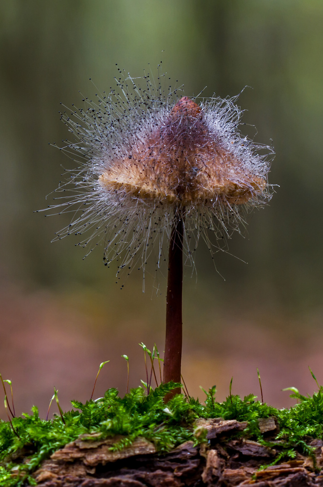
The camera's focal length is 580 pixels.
### how far away is the bark piece at column 101, row 451 from the mushroom stem at column 175, row 307
Use centimetres. Number only.
2.7

### How long is the bark piece at column 101, row 451 in reality? Use centimetres. Number only.
1.6

### How far does the mushroom stem at column 175, row 307 extend at its longest? Use centimetres. Number only.
3.3

